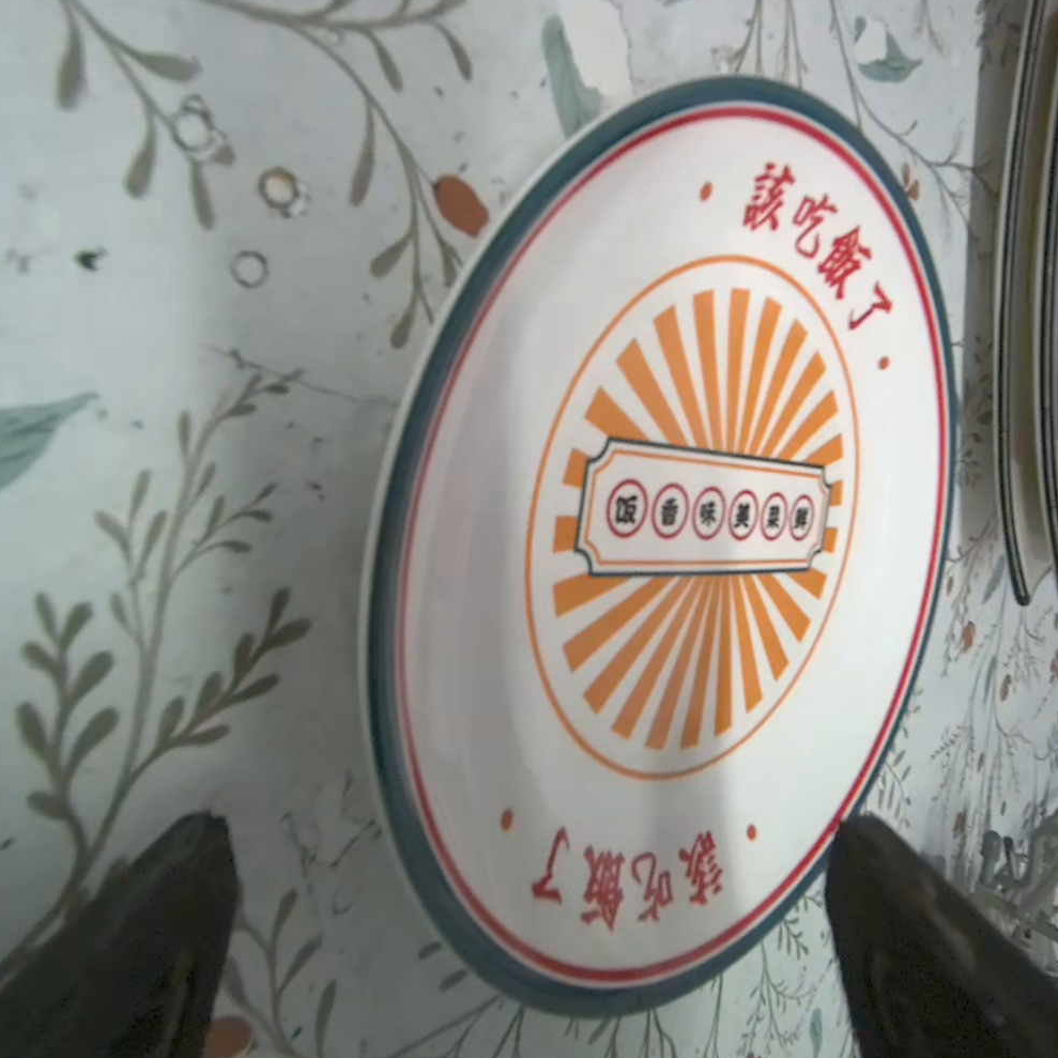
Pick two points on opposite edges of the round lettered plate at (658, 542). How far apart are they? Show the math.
Physical size ≈ 16.8 cm
Edges: (558, 1009), (756, 82)
Size in the image = sqrt((756 - 558)^2 + (1009 - 82)^2) = 948 px
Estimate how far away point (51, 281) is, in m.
0.090
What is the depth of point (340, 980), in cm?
12.4
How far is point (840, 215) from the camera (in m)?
0.167
